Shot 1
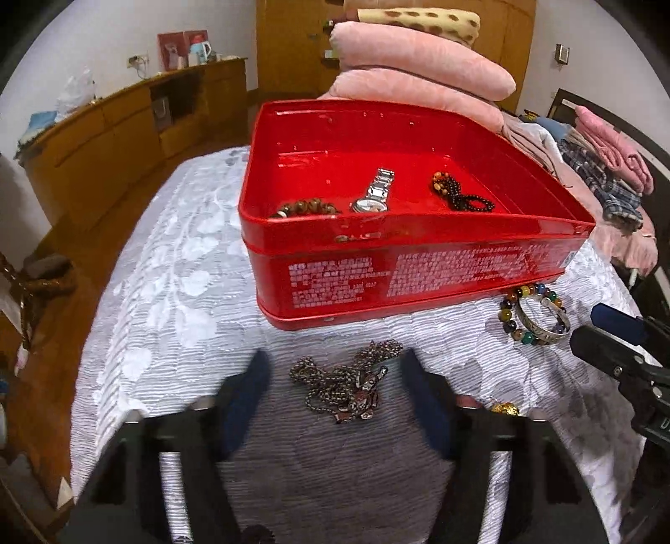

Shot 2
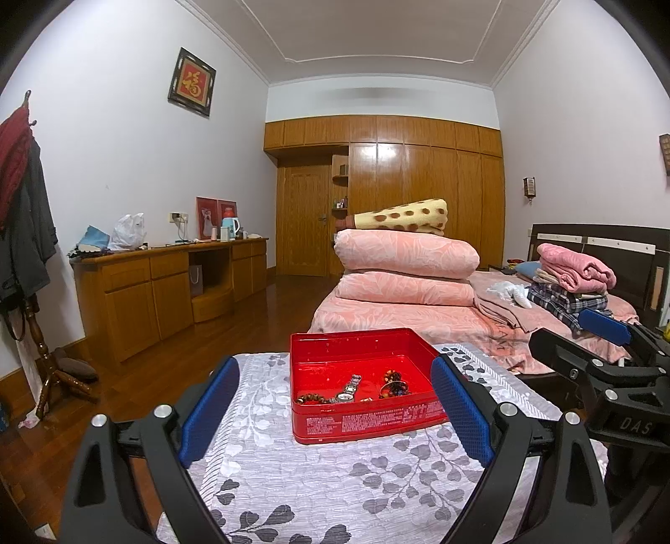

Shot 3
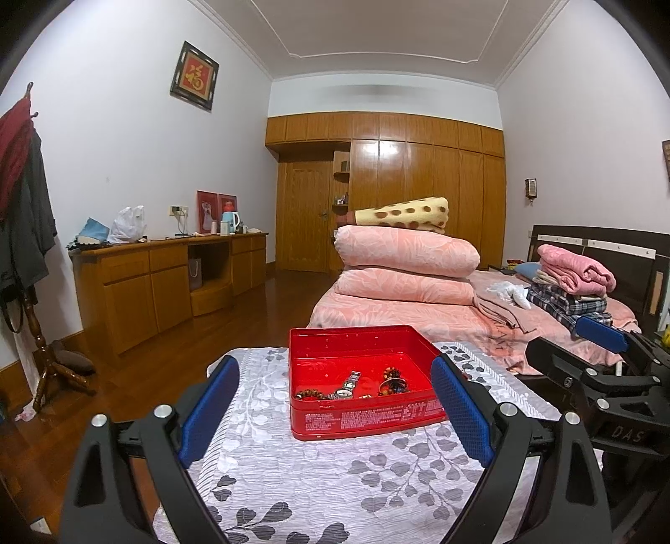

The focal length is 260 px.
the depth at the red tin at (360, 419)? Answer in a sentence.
The depth at the red tin at (360, 419) is 287 mm.

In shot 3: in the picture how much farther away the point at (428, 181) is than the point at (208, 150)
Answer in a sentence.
Depth-wise, the point at (428, 181) exceeds the point at (208, 150) by 926 mm.

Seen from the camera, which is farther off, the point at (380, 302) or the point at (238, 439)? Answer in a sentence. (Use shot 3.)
Of the point at (380, 302) and the point at (238, 439), the one farther from the camera is the point at (380, 302).

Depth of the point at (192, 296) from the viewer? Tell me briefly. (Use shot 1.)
The depth of the point at (192, 296) is 139 mm.

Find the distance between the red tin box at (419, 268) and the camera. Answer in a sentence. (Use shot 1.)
The z-distance from the camera to the red tin box at (419, 268) is 110 mm.

